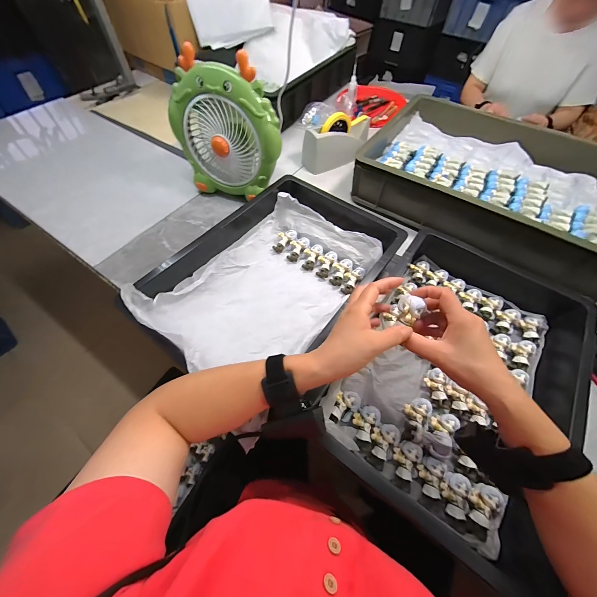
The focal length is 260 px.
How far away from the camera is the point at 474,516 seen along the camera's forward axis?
321 mm

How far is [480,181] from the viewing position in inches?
22.62

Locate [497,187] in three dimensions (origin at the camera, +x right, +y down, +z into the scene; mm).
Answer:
(438, -244, 563)

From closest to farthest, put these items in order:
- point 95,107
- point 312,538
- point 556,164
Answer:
point 312,538 < point 556,164 < point 95,107

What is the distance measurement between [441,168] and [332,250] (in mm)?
341

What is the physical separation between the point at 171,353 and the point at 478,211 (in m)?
0.64

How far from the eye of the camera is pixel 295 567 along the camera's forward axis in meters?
0.20

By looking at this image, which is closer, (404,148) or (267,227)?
(267,227)

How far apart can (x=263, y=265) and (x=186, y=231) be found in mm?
204

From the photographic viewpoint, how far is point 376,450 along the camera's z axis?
0.36m

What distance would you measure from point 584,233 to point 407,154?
384mm

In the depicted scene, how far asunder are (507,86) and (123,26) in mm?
1302

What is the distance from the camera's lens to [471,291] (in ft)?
1.60

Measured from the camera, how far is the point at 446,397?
0.39m

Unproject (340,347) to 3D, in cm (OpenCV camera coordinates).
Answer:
(4.3, 5.1, 26.5)

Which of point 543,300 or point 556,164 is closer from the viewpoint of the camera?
point 543,300

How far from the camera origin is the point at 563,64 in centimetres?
75.0

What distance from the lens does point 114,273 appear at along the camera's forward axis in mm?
524

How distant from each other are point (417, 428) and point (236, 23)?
48.65 inches

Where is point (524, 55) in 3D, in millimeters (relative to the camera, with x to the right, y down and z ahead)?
(696, -747, 788)

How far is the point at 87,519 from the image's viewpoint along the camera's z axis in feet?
0.58

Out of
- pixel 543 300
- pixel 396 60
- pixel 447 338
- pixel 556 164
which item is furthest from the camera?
pixel 396 60
